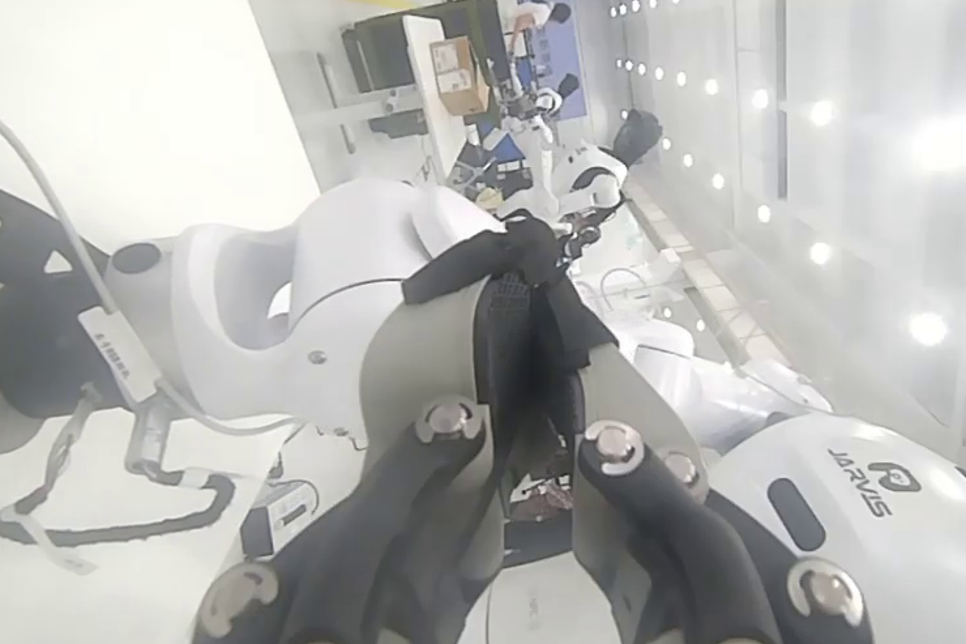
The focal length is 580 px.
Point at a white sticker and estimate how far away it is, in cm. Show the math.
Location: (128, 359)
Edge pixels: (96, 308), (149, 396)
Span in pixels = sqrt((149 - 96)^2 + (396 - 308)^2) = 103 px
Physical span ≈ 3.4 cm
Depth = focal length * physical span / span in pixels = 580 * 3.4 / 103 = 19.1 cm
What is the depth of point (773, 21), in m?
6.02
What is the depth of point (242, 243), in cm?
23.8
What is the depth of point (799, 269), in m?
6.26
